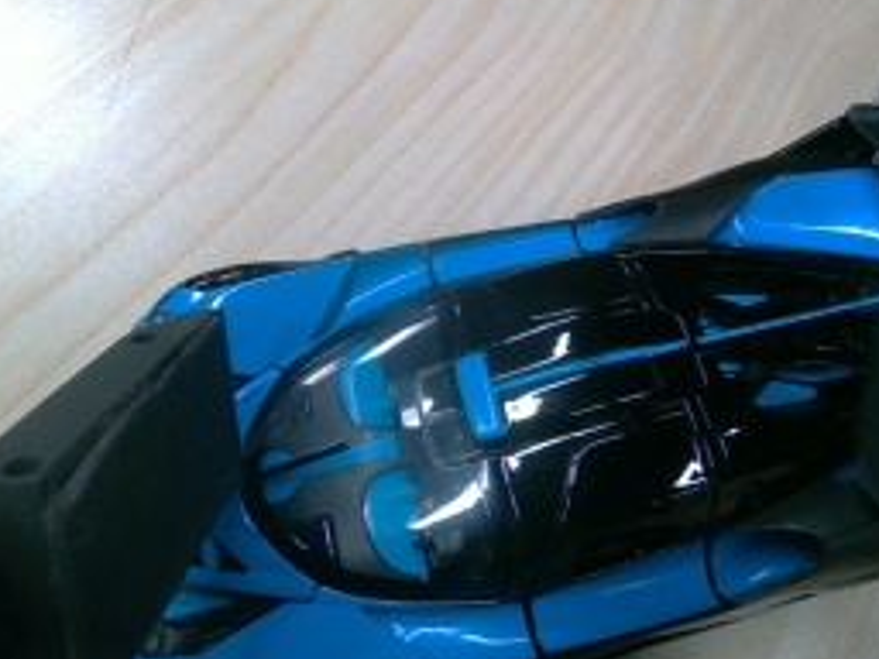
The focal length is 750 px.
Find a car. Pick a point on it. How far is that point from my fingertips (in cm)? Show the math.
Where the fingertips would meet: at (537, 351), depth ~ 11.4 cm
Car: at (551, 399), depth ~ 9.4 cm
Forward = object depth - fingertip depth = 9.4 - 11.4 = -2.0 cm
Right of the fingertips ~ 0.0 cm
Down from the fingertips ~ 0.5 cm
Total distance = sqrt(forward**2 + right**2 + down**2) = sqrt((-2.0)**2 + 0.0**2 + 0.5**2) = 2.1 cm
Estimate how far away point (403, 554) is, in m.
0.094
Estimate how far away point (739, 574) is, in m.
0.096
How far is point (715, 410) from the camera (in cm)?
9.6
